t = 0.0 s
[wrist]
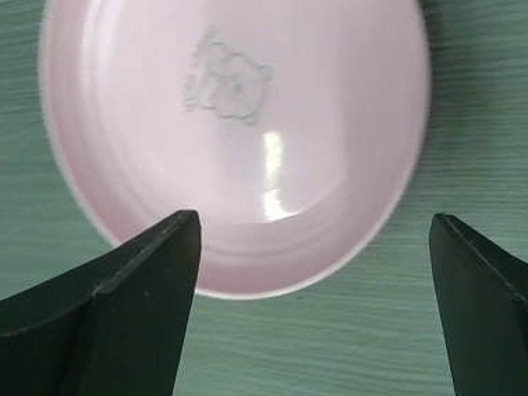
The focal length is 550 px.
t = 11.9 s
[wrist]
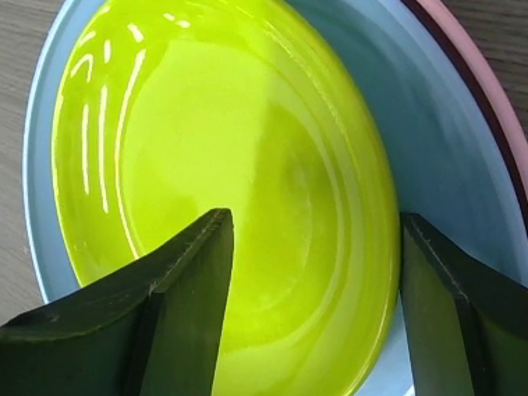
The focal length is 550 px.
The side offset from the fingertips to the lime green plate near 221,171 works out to 0.029 m to the left.
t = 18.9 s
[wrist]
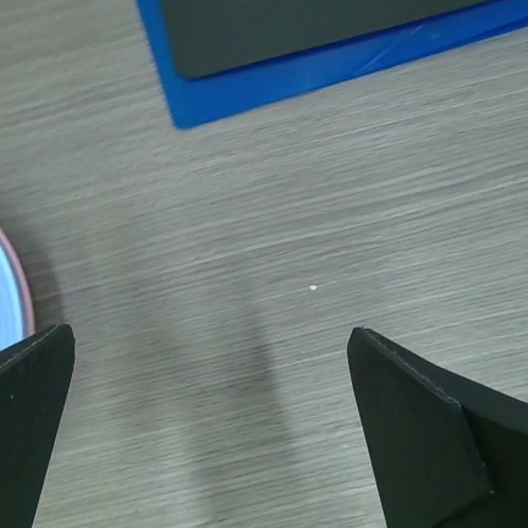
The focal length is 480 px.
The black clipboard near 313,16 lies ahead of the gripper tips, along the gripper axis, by 0.217 m.
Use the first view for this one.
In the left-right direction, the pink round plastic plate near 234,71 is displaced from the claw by 0.040 m to the left.
